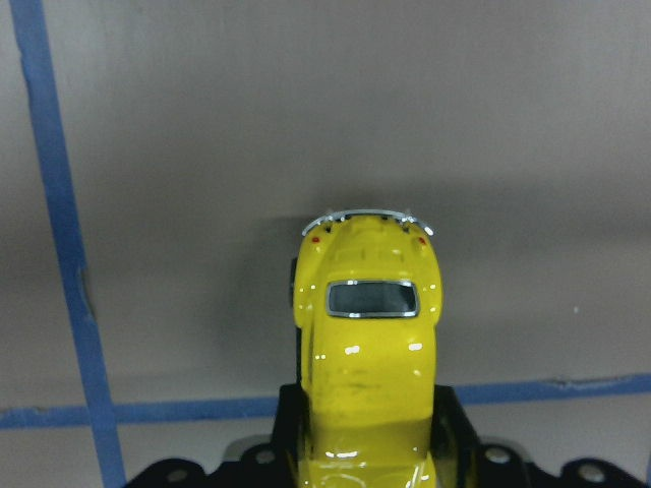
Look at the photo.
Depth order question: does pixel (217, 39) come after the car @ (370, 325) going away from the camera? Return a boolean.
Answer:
true
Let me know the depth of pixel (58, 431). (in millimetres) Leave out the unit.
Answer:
193
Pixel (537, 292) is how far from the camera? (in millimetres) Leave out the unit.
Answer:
187
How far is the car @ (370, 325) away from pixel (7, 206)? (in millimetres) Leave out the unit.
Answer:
136
